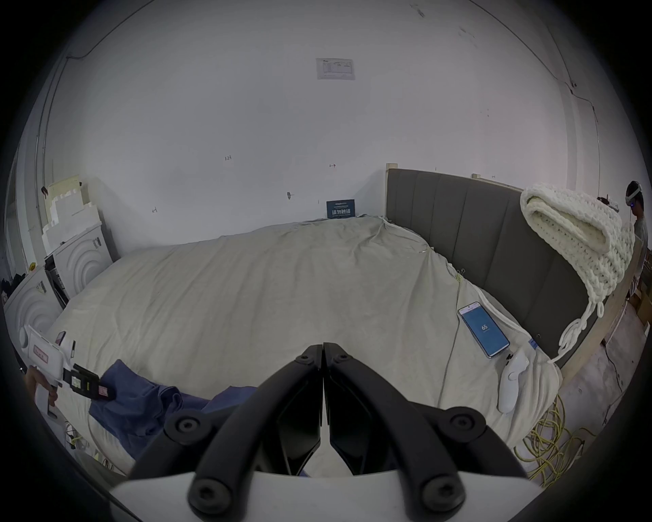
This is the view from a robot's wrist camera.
Point <300, 164> appears at a camera distance of 102.6 cm.
In this image, the depth of point <474, 274> is roughly 45.5 cm.
Point <470, 301> sits 40.4 cm from the camera.
Point <367, 233> sits 86.1 cm from the camera.
Point <472, 278> has a depth from the camera of 46.5 cm.
The estimated depth of point <191, 333> from the camera is 39.5 cm.
Point <305, 161> has a depth from the camera of 102.1 cm.
The estimated distance from point <470, 301> to point <472, 278> is 10.1 cm.
